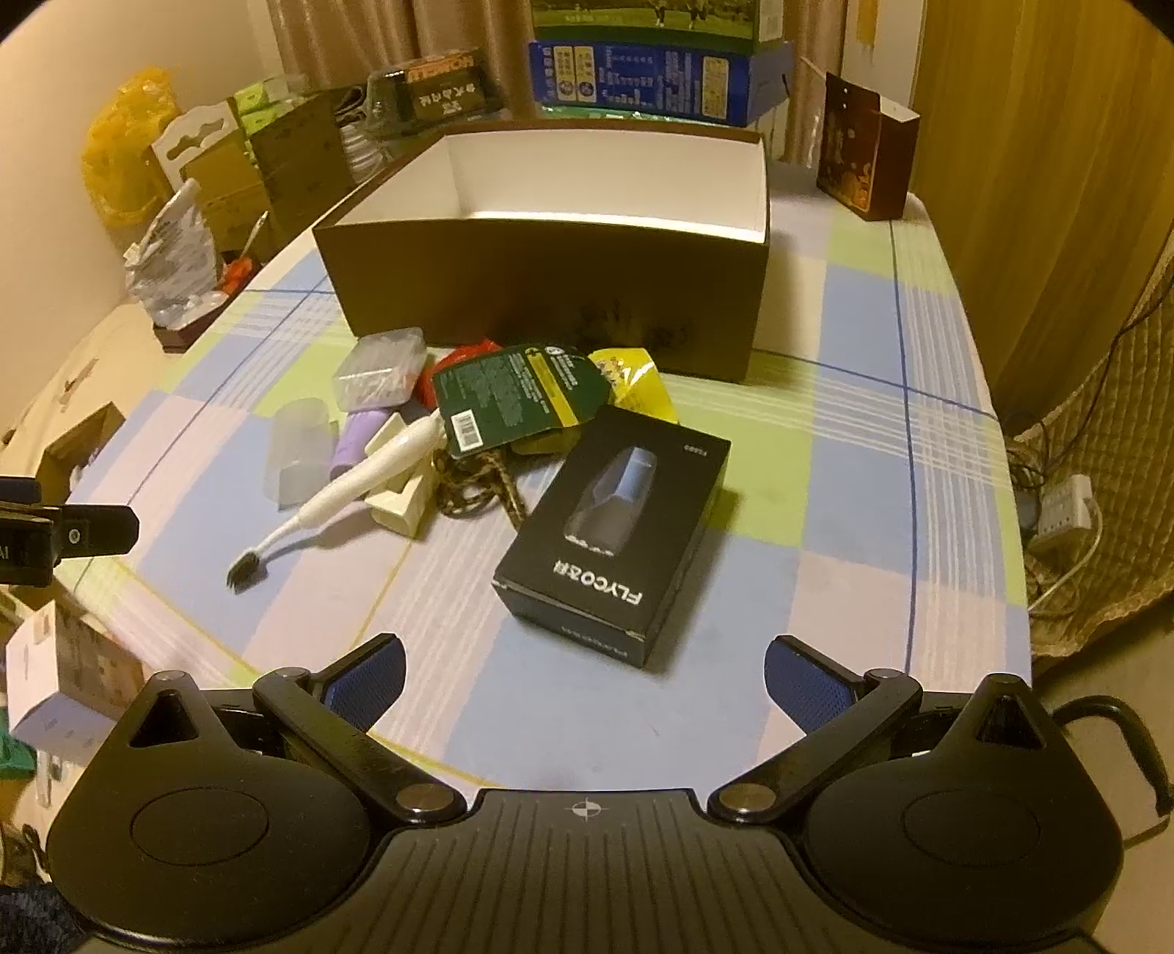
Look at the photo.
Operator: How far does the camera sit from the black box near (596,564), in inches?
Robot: 10.0
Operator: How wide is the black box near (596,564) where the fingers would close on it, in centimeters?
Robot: 8.1
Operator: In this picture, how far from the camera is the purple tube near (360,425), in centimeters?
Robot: 34.6
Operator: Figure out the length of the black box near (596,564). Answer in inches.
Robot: 5.0
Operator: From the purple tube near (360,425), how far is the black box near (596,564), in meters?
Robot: 0.200
